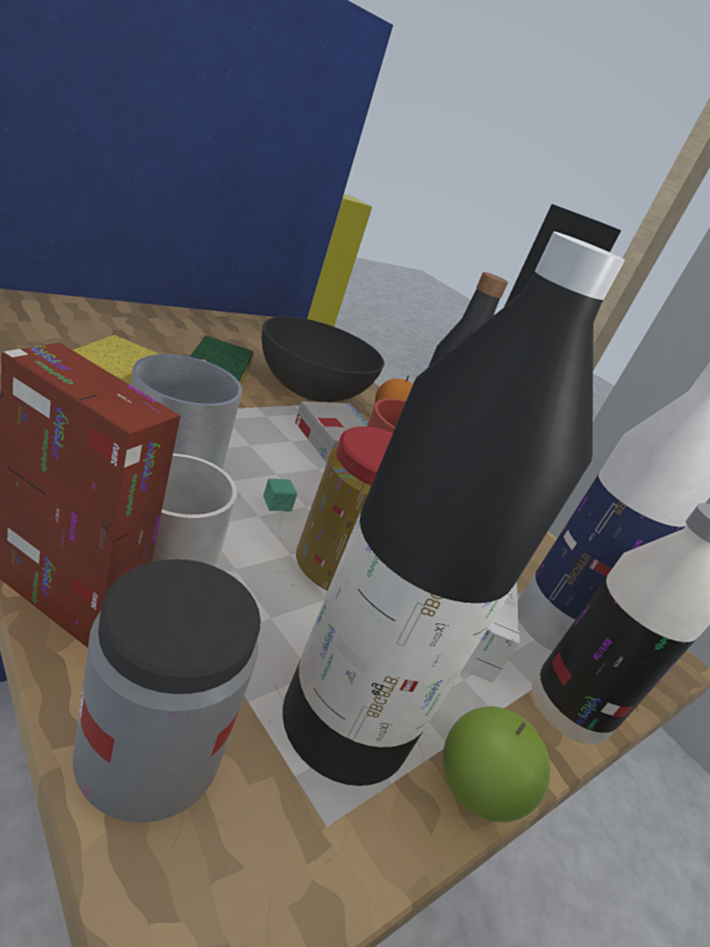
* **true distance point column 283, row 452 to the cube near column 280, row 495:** 0.11 metres
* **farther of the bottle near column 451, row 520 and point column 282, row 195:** Point column 282, row 195
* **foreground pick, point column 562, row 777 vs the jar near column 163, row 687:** The jar near column 163, row 687
